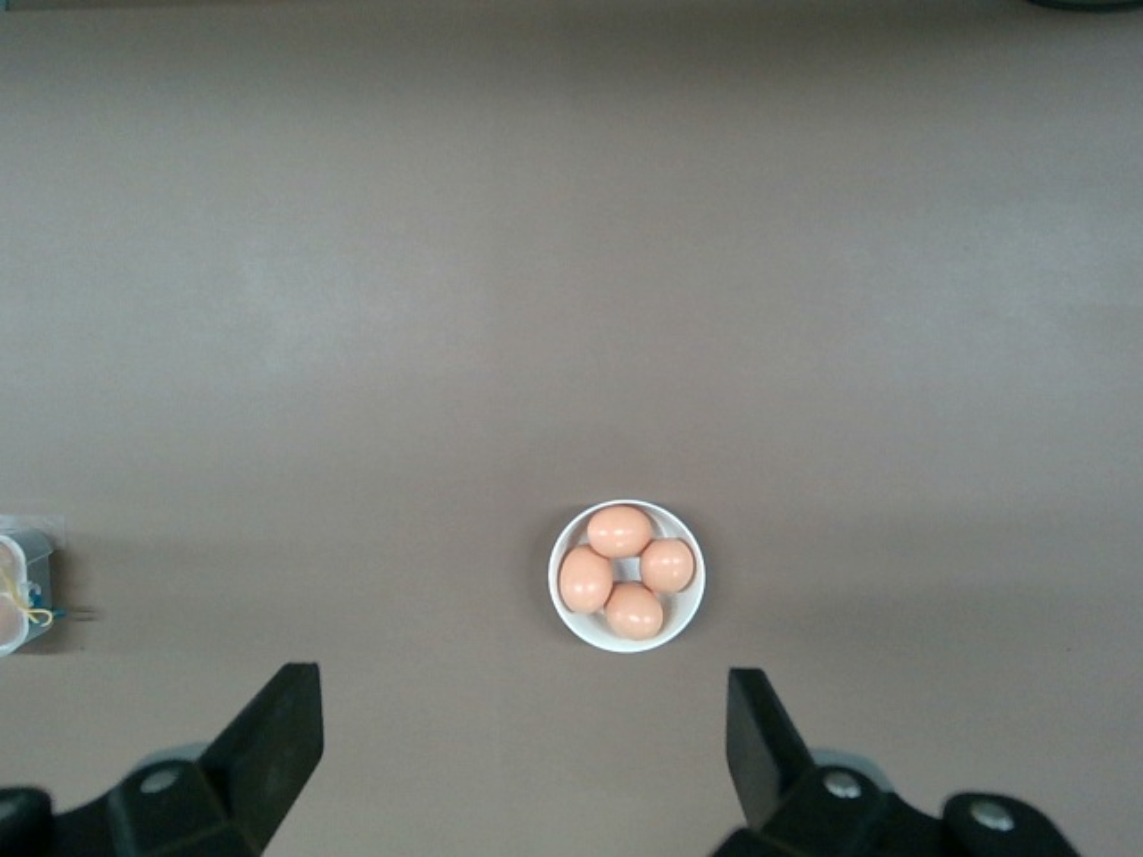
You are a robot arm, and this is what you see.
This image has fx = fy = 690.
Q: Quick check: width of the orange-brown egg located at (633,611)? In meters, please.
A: Just about 0.043 meters.
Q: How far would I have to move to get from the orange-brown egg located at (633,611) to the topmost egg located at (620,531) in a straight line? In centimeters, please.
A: Somewhere around 6.2 centimeters.
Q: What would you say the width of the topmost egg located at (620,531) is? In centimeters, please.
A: Looks like 5.0 centimeters.
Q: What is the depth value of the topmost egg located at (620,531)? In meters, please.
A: About 0.521 meters from the camera.
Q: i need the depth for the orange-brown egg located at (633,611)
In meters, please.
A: Roughly 0.522 meters.
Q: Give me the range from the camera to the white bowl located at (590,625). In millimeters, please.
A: The depth is 538 millimeters.
